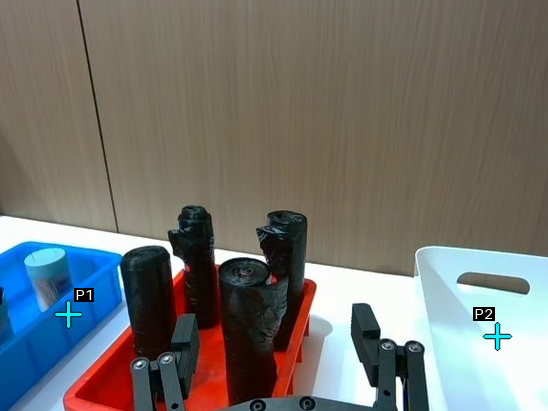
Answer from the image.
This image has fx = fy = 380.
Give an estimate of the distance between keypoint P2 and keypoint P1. 20.5 inches
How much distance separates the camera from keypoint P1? 17.4 inches
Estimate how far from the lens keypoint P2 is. 18.3 inches
